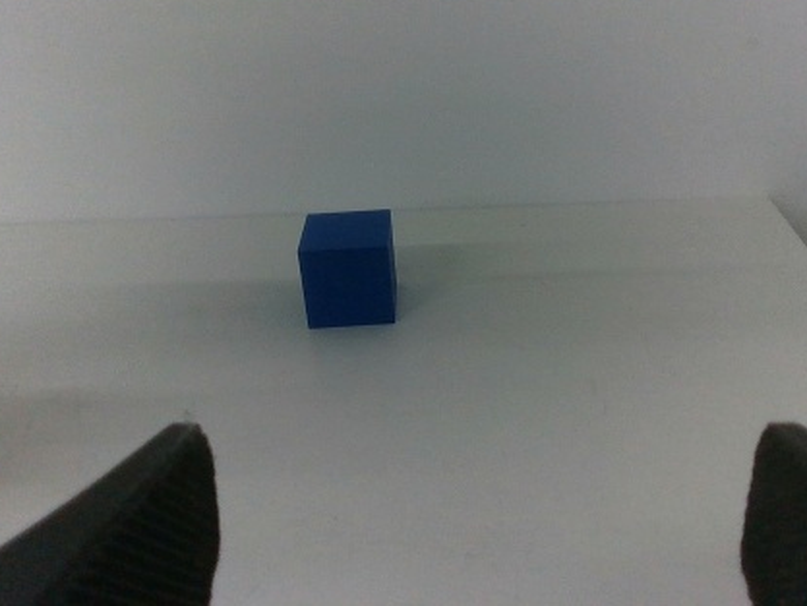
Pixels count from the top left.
Query: What lateral offset separates the blue cube from the gripper's fingertips?
Result: left by 5.8 cm
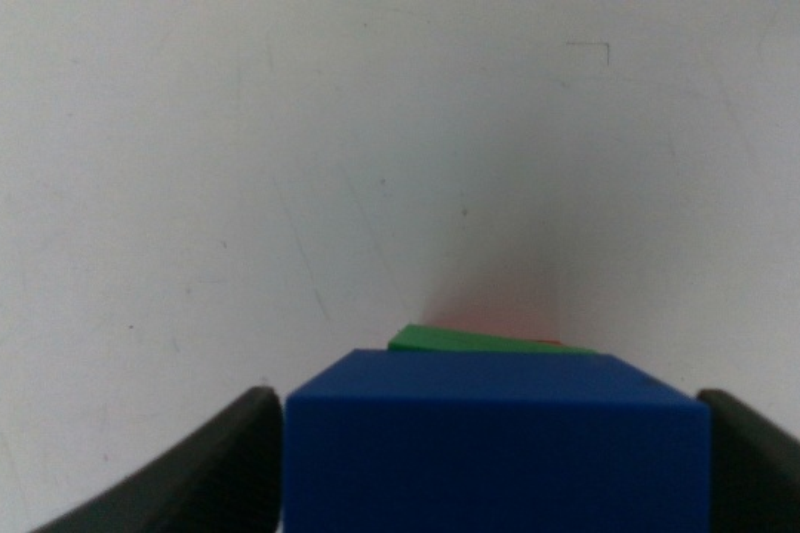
Query: What lateral offset separates the small dark corner tick at pixel 608,45 from the gripper's fingertips?
Result: right by 5.2 cm
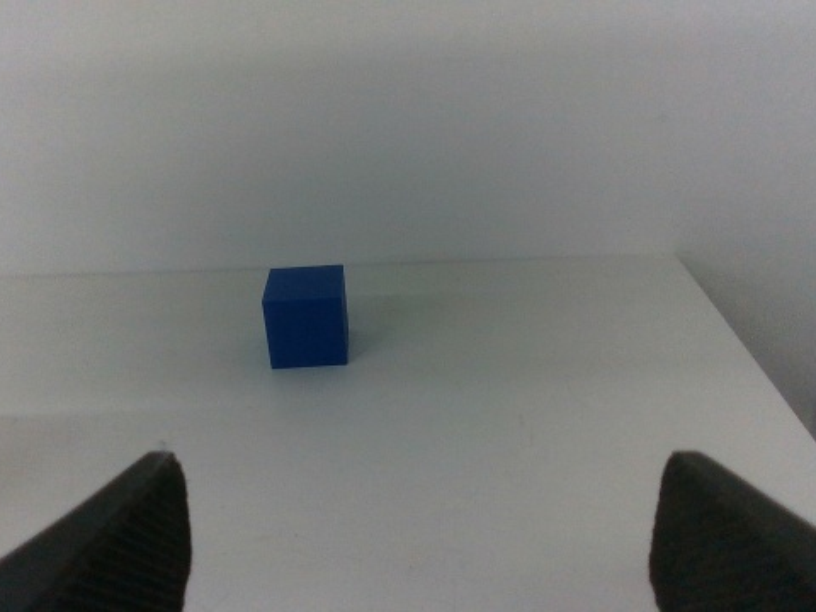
Query: What lateral offset separates the blue cube from the gripper's fingertips?
Result: left by 5.7 cm
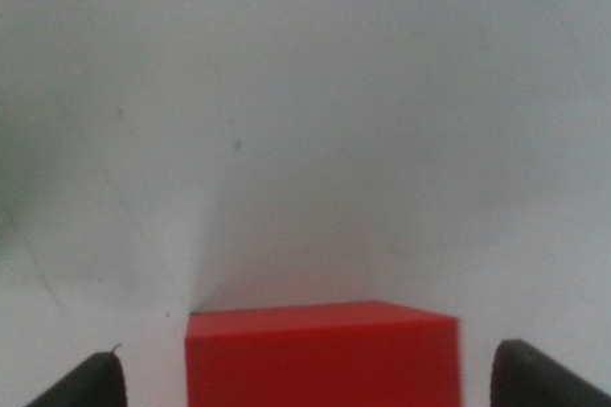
Query: What lateral offset separates the red cube from the gripper's fingertips?
Result: right by 0.2 cm
